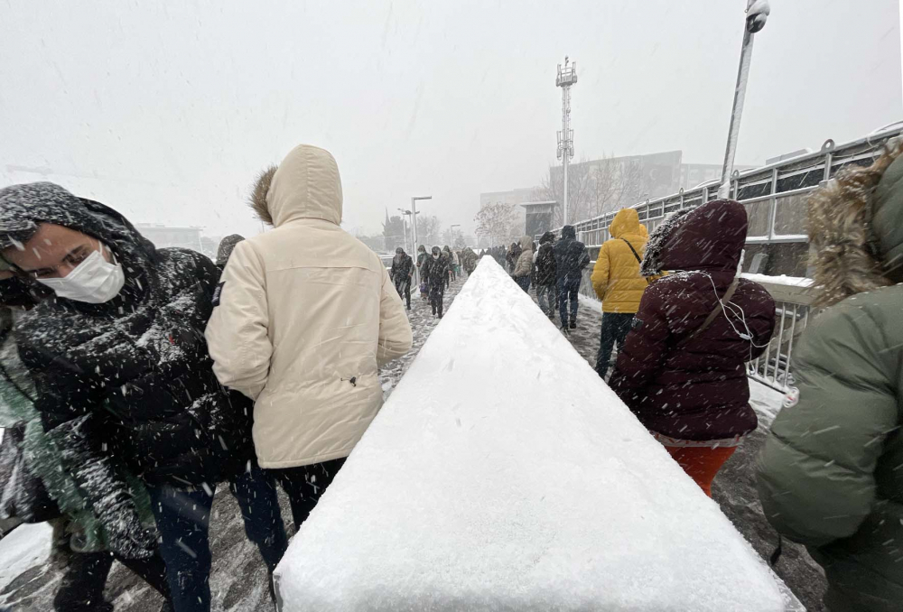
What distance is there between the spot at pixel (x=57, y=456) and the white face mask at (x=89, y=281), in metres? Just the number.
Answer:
0.328
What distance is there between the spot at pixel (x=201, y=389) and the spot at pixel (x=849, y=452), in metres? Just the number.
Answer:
1.039
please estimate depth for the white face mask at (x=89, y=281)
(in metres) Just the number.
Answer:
0.685
